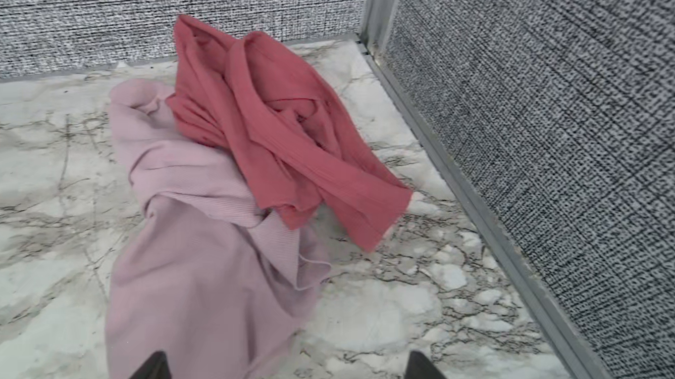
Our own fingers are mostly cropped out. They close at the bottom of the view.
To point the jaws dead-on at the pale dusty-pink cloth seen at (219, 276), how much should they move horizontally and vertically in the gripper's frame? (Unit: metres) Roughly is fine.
left 0.05 m / down 0.08 m
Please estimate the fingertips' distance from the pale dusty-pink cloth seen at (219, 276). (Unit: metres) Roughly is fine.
roughly 0.16 m
